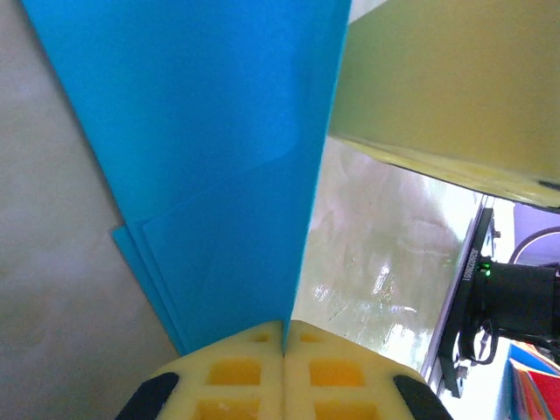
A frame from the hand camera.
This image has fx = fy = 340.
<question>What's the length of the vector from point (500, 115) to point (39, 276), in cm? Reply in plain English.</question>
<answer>The 3D distance between point (500, 115) and point (39, 276) comes to 7.7 centimeters.</answer>
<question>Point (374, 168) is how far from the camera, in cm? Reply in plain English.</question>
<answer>The estimated depth of point (374, 168) from the camera is 16.4 centimeters.</answer>
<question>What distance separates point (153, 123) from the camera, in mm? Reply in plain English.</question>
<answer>The estimated depth of point (153, 123) from the camera is 73 millimeters.</answer>
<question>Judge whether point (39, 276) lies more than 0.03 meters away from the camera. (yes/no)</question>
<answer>Yes.</answer>
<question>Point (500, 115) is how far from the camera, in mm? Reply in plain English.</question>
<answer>In this image, the depth of point (500, 115) is roughly 44 millimeters.</answer>
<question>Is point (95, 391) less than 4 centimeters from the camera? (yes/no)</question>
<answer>No.</answer>
